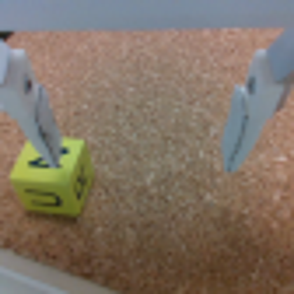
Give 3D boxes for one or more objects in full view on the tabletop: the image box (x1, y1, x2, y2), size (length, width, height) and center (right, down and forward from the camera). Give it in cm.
- yellow letter cube: [10, 136, 94, 217]; [3.7, 3.6, 3.5]; [-5.6, 1.9, 22.8] cm

